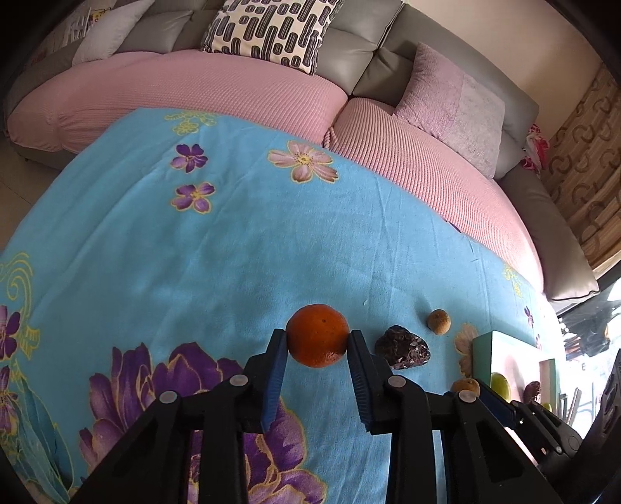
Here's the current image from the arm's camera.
the surface at (257,293) depth value ... 0.173 m
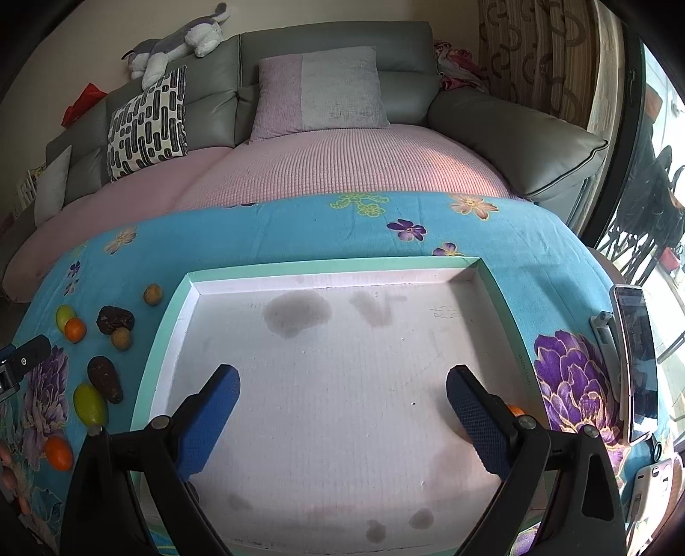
the surface at (243,421) depth value ... 0.163 m
